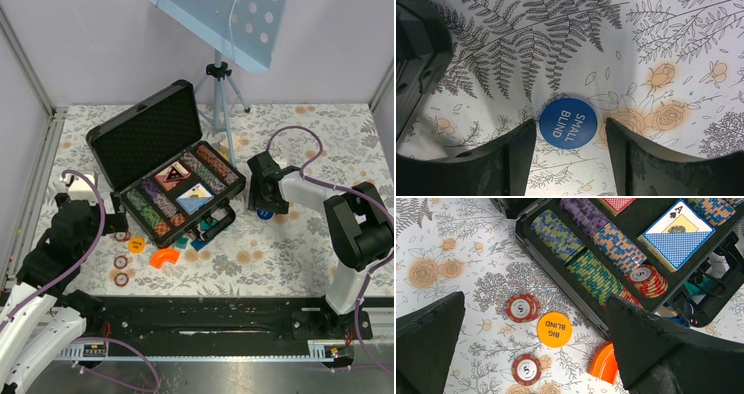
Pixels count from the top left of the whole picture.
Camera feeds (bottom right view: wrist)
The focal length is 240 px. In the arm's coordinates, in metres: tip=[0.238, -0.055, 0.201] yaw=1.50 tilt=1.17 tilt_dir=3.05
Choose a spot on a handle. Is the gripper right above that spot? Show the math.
Handle: pixel (725, 289)
Where the gripper would land: (524, 320)
Gap right in the image ≈ 0.279 m
Gap up in the image ≈ 0.042 m
Image right, in the arm's axes = (cos(yaw), sin(yaw)) = (cos(1.50), sin(1.50)) = (0.071, 0.997)
Image up, in the arm's axes = (-sin(yaw), cos(yaw)) = (-0.997, 0.071)
Move = gap right * image right + gap up * image up = 0.279 * (0.071, 0.997) + 0.042 * (-0.997, 0.071) = (-0.022, 0.281) m
New position = tip + move = (0.238, -0.055) + (-0.022, 0.281) = (0.216, 0.226) m
Distance to move = sqrt((-0.022)^2 + 0.281^2) = 0.282 m
Lined up (within 0.02 m)? 0.282 >= 0.02, so no
